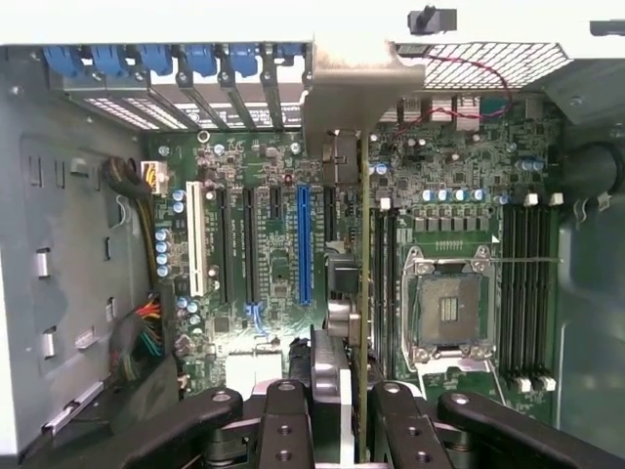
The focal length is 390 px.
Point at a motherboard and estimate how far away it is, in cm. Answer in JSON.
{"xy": [252, 222], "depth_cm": 29.2}
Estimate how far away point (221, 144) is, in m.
0.294
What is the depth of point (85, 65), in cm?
17.9
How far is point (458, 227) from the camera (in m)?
0.298
